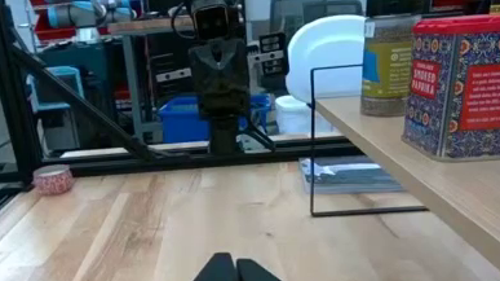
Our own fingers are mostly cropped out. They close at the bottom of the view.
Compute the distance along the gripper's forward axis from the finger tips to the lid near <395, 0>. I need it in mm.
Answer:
Around 284 mm.
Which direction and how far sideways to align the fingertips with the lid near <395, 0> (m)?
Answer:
0.154 m to the right.
